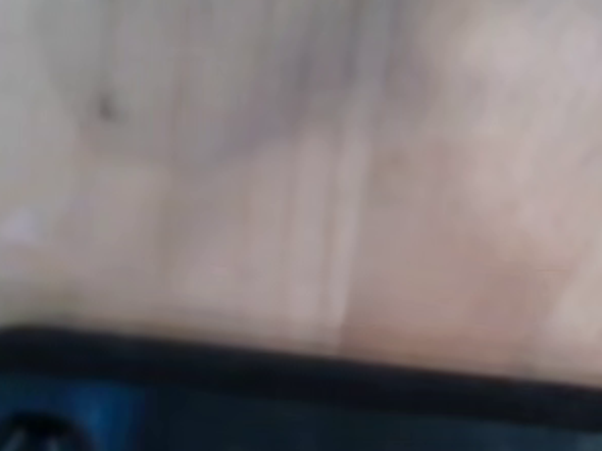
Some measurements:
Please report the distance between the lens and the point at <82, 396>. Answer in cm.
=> Approx. 14.0 cm.
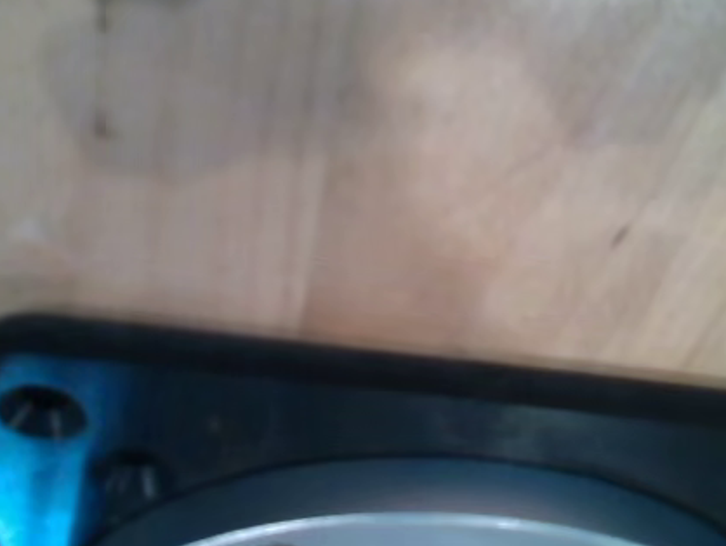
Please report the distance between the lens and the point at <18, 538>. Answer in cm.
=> Approx. 16.6 cm.
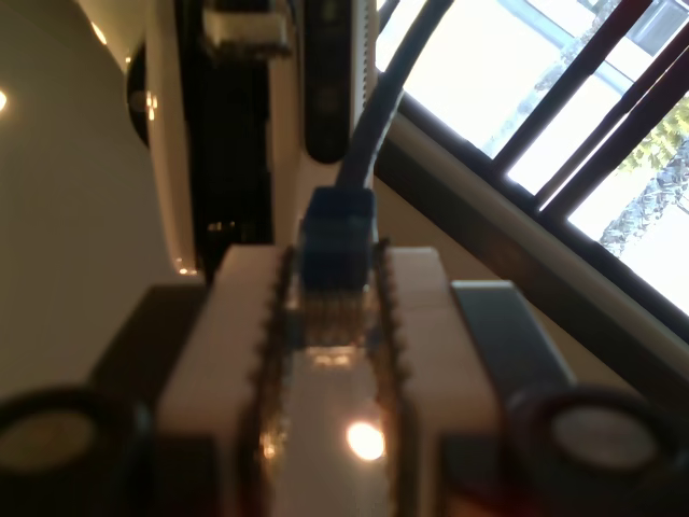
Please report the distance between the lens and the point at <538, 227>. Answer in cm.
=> Approx. 240.2 cm.
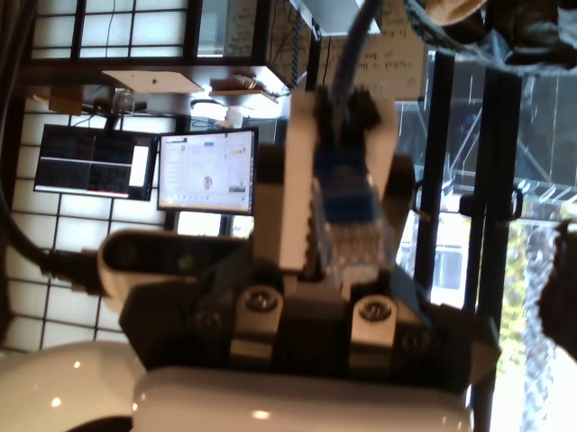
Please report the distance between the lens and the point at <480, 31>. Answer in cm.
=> Approx. 170.7 cm.
